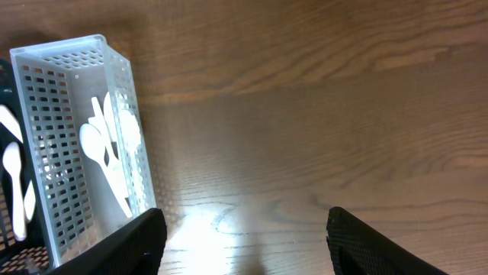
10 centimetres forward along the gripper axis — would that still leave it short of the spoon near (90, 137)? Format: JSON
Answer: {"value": true}
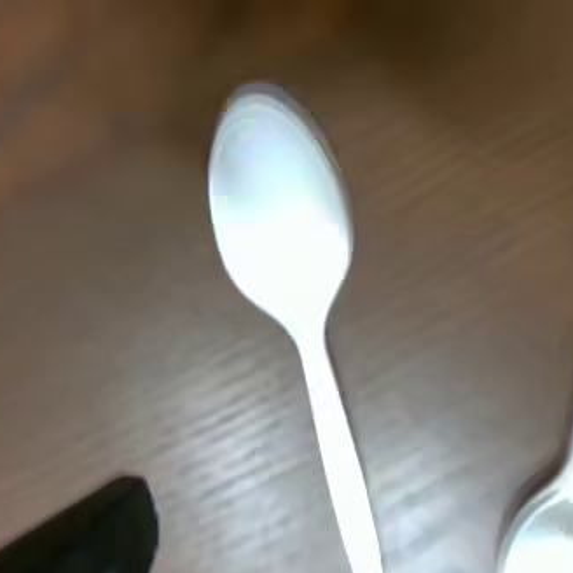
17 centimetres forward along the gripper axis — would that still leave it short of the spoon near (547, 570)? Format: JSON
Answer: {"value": false}
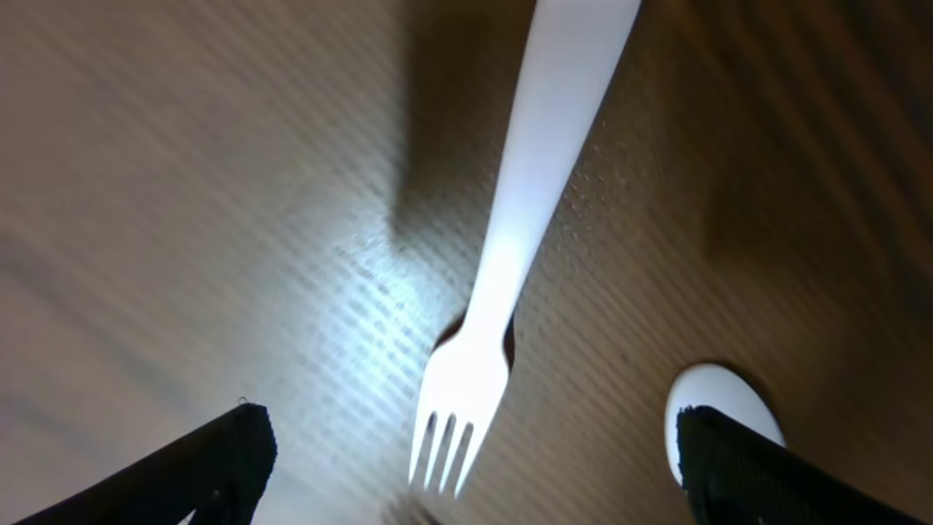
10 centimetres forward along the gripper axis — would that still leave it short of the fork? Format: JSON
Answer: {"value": false}
